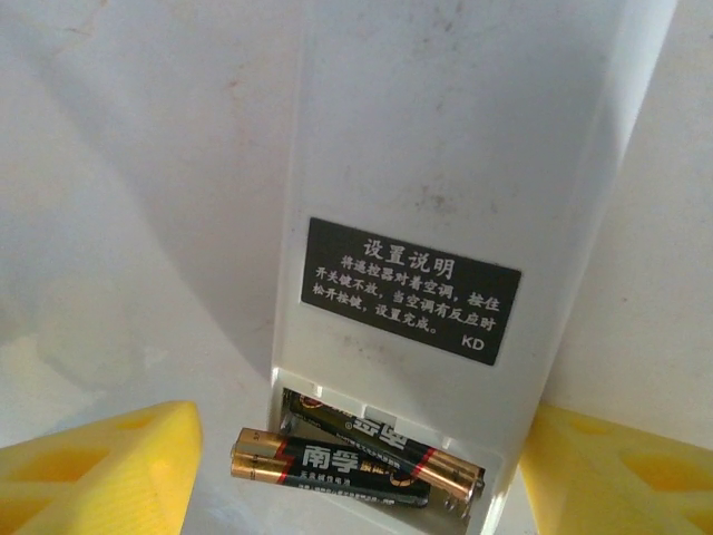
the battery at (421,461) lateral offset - Right 11 millimetres
